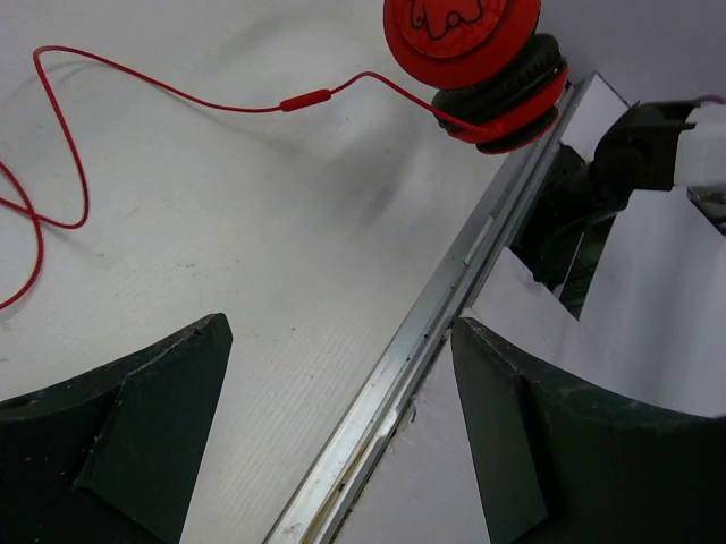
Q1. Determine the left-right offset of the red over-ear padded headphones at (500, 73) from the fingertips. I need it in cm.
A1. right: 9.3 centimeters

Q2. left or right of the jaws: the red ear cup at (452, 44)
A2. right

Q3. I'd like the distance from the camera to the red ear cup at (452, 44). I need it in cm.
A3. roughly 24.1 centimeters

